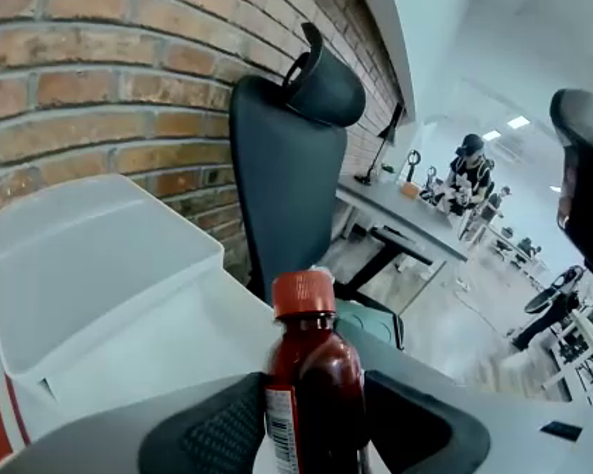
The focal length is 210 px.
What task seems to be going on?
A gripper seems to be grasping a red-capped bottle to move it.
Please verify whether the lens is less than 3 in from point 150,294.
Nope
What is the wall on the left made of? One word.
Brick
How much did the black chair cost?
The photo doesn't show the chair's price, so I can't tell.
